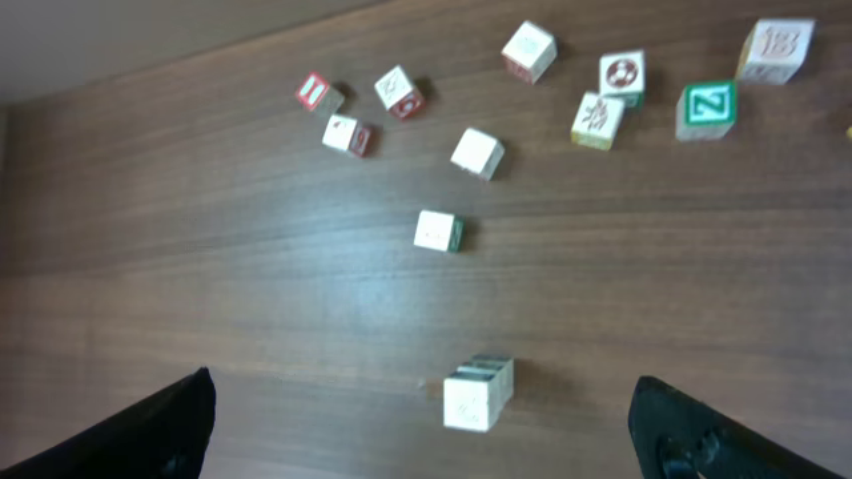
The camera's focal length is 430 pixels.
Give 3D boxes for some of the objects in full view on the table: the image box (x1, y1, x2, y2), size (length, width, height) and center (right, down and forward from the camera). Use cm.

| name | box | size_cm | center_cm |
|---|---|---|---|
| white toy block | [736, 19, 815, 85] | [3.6, 3.5, 2.9] | [23.8, -12.7, 30.0] |
| white toy block | [676, 81, 738, 141] | [3.3, 3.2, 3.0] | [20.0, -9.0, 31.0] |
| white toy block | [599, 49, 646, 108] | [3.4, 3.0, 3.0] | [15.1, -12.1, 33.3] |
| white toy block | [571, 92, 626, 150] | [3.3, 3.1, 2.9] | [13.4, -8.9, 33.6] |
| white toy block | [502, 21, 556, 84] | [3.6, 3.3, 2.9] | [8.8, -15.4, 36.1] |
| white toy block | [451, 128, 505, 180] | [3.4, 3.3, 2.9] | [4.6, -7.1, 36.7] |
| white toy block | [414, 210, 463, 251] | [3.4, 3.1, 3.0] | [1.4, -0.5, 37.2] |
| white toy block | [374, 65, 425, 120] | [3.4, 3.1, 3.0] | [-2.2, -13.4, 40.1] |
| white toy block | [322, 114, 373, 157] | [3.6, 3.2, 2.9] | [-7.3, -9.8, 41.7] |
| white toy block | [296, 72, 345, 116] | [3.4, 3.2, 2.9] | [-10.4, -14.2, 43.4] |

